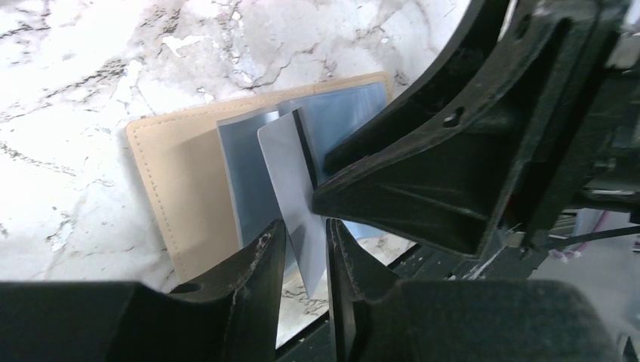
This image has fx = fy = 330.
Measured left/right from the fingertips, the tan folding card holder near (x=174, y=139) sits 63 mm to the left.
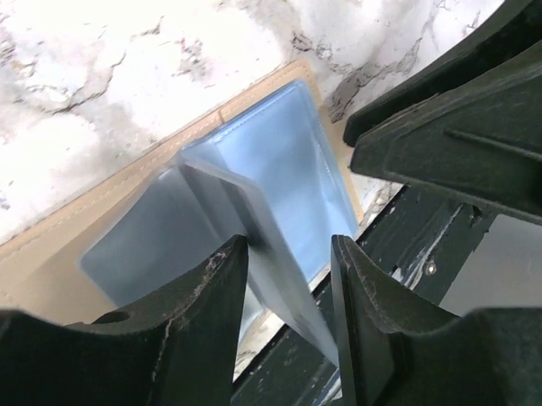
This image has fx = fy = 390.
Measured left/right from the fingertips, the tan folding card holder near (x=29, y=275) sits 87 mm to the left.
